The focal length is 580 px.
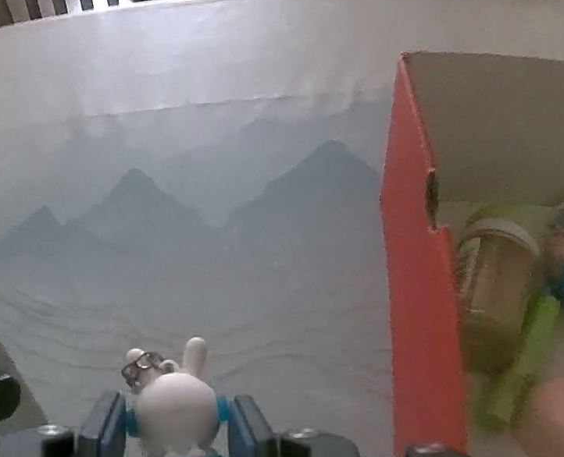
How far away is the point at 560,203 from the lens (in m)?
0.341

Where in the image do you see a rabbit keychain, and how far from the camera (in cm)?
[180, 442], 12.7 cm

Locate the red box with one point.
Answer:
[419,302]

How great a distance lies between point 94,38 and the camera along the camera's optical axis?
1.624ft

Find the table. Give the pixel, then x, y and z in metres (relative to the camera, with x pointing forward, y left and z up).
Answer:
(231, 68), at (0.451, 0.037, 0.127)

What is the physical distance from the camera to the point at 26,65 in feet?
1.561

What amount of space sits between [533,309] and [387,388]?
0.088m

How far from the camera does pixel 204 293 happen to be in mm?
314

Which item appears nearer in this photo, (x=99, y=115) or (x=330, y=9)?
(x=99, y=115)

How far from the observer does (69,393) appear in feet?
0.904

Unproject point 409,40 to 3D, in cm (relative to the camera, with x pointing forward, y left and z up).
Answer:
(47.2, -11.2, 15.9)

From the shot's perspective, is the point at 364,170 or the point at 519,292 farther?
the point at 364,170

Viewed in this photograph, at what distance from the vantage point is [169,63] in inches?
18.09

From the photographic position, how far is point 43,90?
1.469ft

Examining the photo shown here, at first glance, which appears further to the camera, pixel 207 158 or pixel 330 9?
pixel 330 9

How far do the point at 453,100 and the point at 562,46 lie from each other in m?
0.272

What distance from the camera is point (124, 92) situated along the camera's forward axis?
437 mm

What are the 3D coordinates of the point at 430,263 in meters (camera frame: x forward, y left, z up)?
(0.214, -0.056, -0.013)

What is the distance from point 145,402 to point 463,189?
0.257m

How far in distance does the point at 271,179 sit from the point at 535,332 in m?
0.185
